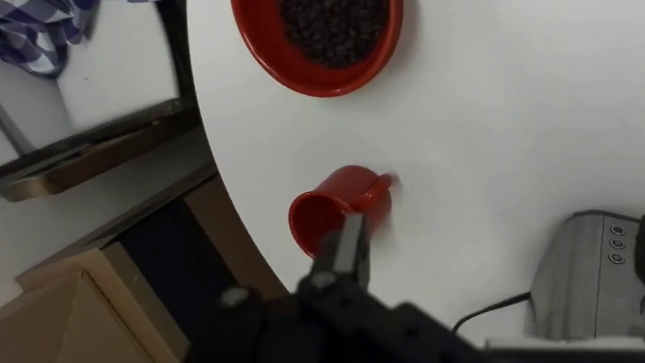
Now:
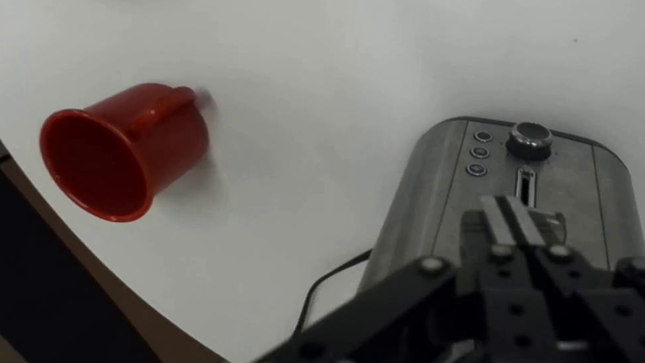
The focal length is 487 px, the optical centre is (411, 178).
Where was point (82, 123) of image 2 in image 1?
[316, 197]
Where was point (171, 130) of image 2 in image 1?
[375, 204]
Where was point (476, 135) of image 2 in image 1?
[612, 229]
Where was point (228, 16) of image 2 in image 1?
[423, 127]
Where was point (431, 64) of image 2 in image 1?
[575, 170]
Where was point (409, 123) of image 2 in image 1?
[553, 209]
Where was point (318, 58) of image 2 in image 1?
[487, 160]
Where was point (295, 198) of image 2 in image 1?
[453, 254]
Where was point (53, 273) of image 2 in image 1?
[216, 285]
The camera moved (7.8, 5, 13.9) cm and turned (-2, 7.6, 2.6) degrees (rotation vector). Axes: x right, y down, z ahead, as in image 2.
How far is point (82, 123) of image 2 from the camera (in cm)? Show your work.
In image 1: (316, 197)
Lens distortion: small
Corrected for the turn = (316, 197) rotated by (2, -7.6, -2.6) degrees = (248, 186)
Disparity in x = 248 − 82 = 166 px
Pixels from centre = 248 − 411 = -163 px
Depth = (focal length × move right − pixels from centre × move ahead) / disparity = (487 × 7.8 − (-163) × 13.9) / 166 = (3798.6 − (-2265.7)) / 166 = 6064.3 / 166 = 36.5 cm
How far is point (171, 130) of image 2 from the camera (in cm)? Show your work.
In image 1: (375, 204)
Lens distortion: small
Corrected for the turn = (375, 204) rotated by (2, -7.6, -2.6) degrees = (310, 190)
Disparity in x = 310 − 171 = 139 px
Pixels from centre = 310 − 411 = -101 px
Depth = (focal length × move right − pixels from centre × move ahead) / disparity = (487 × 7.8 − (-101) × 13.9) / 139 = (3798.6 − (-1403.9)) / 139 = 5202.5 / 139 = 37.4 cm
